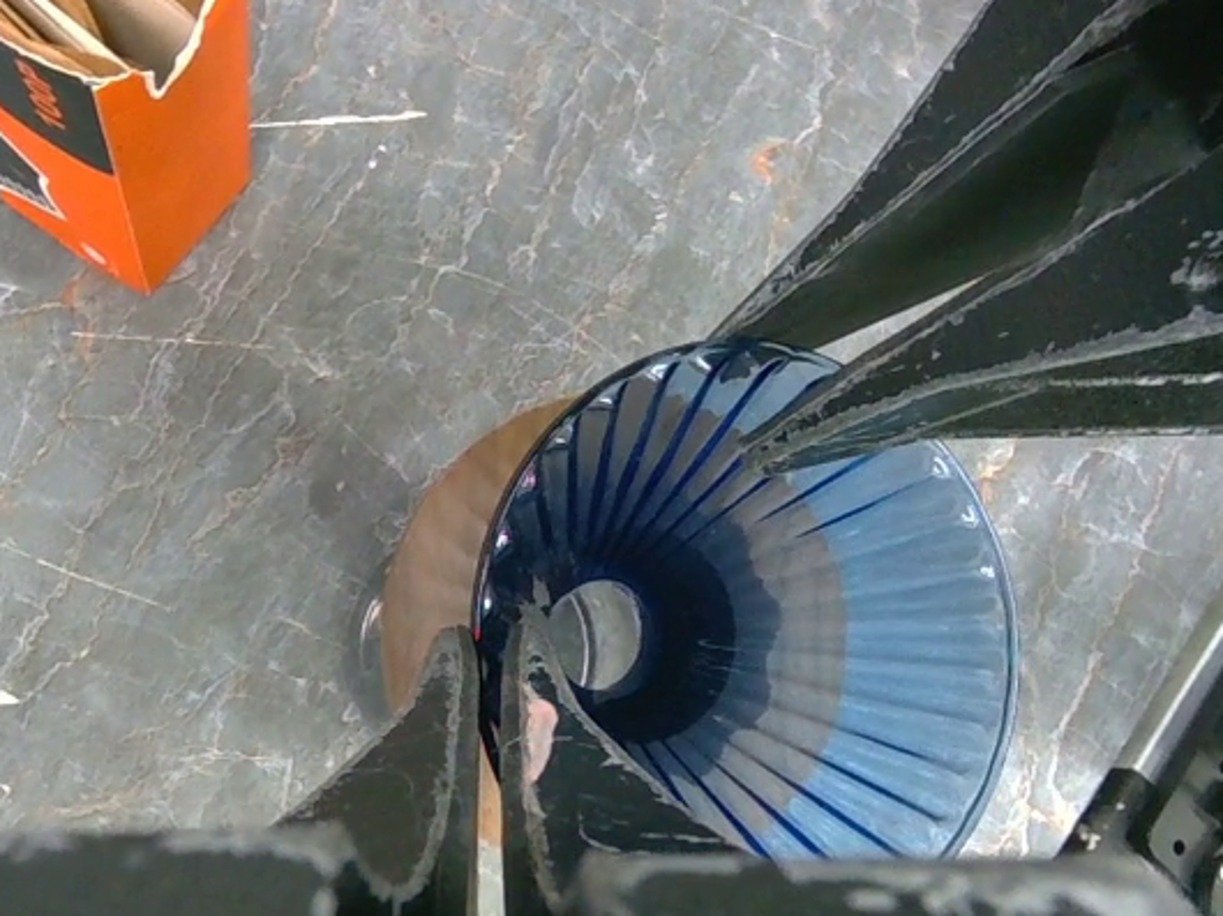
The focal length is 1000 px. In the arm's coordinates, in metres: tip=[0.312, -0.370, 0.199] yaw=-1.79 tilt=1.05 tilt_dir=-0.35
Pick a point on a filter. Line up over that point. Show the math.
Filter: pixel (781, 605)
Spot straight below the gripper: (372, 668)
Gap right in the picture ≈ 0.063 m
Gap up in the picture ≈ 0.010 m
Picture right, in the arm's axes = (cos(yaw), sin(yaw)) = (cos(-1.79), sin(-1.79)) = (-0.217, -0.976)
Picture up, in the arm's axes = (-sin(yaw), cos(yaw)) = (0.976, -0.217)
Move = gap right × picture right + gap up × picture up = 0.063 × (-0.217, -0.976) + 0.010 × (0.976, -0.217) = (-0.004, -0.064) m
Target = tip + move = (0.312, -0.370) + (-0.004, -0.064) = (0.308, -0.434) m
Length of the move = √((-0.004)² + (-0.064)²) = 0.064 m
Lined up before the move (within 0.02 m)? 0.064 ≥ 0.02, so no
